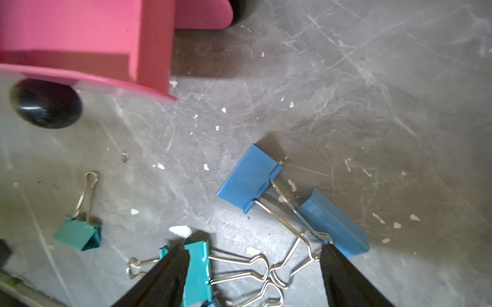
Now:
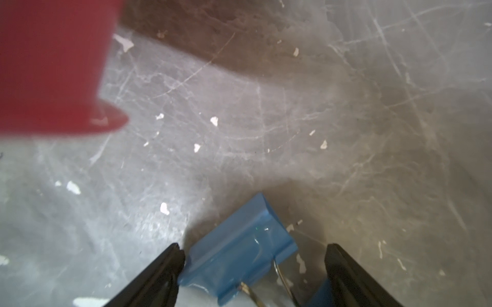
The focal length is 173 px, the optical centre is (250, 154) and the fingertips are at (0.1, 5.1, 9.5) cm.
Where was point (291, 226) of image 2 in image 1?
[281, 161]
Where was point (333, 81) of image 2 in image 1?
[289, 63]
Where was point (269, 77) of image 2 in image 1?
[250, 74]
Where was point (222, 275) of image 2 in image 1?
[240, 194]
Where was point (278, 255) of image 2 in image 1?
[271, 174]
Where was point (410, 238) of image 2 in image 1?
[369, 152]
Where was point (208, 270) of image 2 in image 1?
[230, 190]
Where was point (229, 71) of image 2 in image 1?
[227, 79]
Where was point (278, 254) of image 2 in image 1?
[271, 174]
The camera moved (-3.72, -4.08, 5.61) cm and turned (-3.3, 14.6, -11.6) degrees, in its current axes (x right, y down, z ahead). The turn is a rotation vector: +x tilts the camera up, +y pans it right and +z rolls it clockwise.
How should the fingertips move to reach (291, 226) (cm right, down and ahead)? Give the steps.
In image 1: (281, 161)
Lens distortion: small
Without the rotation = (281, 161) rotated by (3.3, -14.6, 11.6) degrees = (236, 153)
Parallax in y = 153 − 226 = -73 px
Pixels from centre = 153 − 154 = -1 px
Depth = (focal length × move down − pixels from centre × move ahead) / parallax = (173 × (-4.08) − (-1) × 5.61) / (-73) = (-705.84 − (-5.61)) / (-73) = -700.23 / (-73) = 9.6 cm
Right of the camera ≈ 2.3 cm
Down from the camera ≈ 3.7 cm
From the fingertips = (right, down, depth) − fingertips = (2.3, 3.7, 9.6) − (0.1, 5.1, 9.5) = (2.2, -1.4, 0.1) cm
Between the fingers? maybe
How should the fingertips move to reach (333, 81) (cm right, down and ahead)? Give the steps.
In image 1: (289, 63)
Lens distortion: small
Without the rotation = (289, 63) rotated by (3.3, -14.6, 11.6) degrees = (263, 59)
Parallax in x = 263 − 333 = -70 px
Pixels from centre = 263 − 250 = 13 px
Depth = (focal length × move right − pixels from centre × move ahead) / parallax = (173 × (-3.72) − 13 × 5.61) / (-70) = (-643.56 − 72.93) / (-70) = -716.49 / (-70) = 10.2 cm
Right of the camera ≈ 4.8 cm
Down from the camera ≈ -4.0 cm
From the fingertips = (right, down, depth) − fingertips = (4.8, -4.0, 10.2) − (0.1, 5.1, 9.5) = (4.7, -9.1, 0.7) cm
Between the fingers? no
